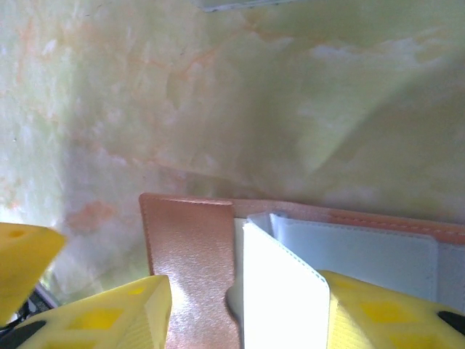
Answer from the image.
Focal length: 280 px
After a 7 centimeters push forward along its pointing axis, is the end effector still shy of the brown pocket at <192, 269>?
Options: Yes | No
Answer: No
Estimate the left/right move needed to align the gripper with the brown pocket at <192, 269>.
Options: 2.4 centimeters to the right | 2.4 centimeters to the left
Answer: 2.4 centimeters to the left
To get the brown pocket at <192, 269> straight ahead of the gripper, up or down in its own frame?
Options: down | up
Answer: down
